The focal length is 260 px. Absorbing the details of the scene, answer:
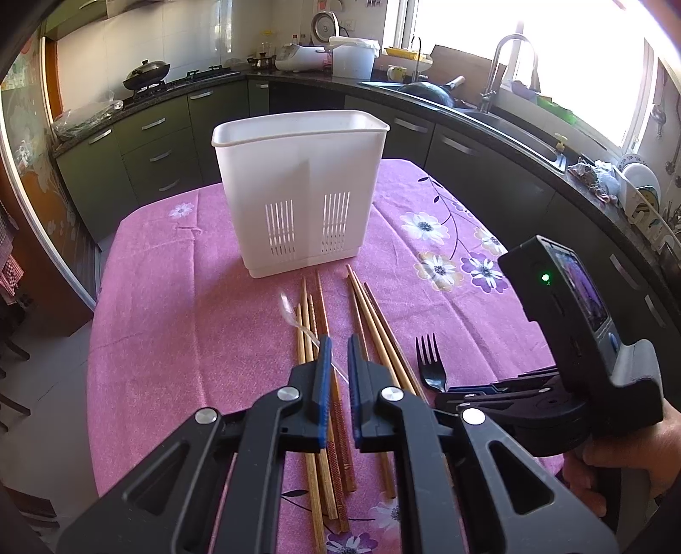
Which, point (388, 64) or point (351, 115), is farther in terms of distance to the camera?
point (388, 64)

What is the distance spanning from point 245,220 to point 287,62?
1374 mm

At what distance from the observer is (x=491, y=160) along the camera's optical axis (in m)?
0.58

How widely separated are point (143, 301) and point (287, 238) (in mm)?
191

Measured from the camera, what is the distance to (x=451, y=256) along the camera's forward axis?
327 millimetres

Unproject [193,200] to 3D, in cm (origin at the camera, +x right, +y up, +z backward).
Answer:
(-24.0, 13.2, -37.5)

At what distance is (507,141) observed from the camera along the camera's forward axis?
528 mm

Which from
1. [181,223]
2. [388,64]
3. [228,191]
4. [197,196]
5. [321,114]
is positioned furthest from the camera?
[388,64]

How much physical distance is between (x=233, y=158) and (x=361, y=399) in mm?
175

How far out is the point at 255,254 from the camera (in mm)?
249

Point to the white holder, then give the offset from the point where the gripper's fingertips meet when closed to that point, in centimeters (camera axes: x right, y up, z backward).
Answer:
(297,187), offset (-3.3, 11.1, -7.7)

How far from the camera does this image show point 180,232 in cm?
32.4

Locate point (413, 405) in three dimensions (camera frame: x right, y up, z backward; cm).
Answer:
(2.3, -3.8, -7.1)

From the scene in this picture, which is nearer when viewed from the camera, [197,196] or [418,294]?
[418,294]

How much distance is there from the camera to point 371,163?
212 millimetres

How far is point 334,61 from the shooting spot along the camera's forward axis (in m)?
0.93

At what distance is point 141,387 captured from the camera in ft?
0.61

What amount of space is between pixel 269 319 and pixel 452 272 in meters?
0.23
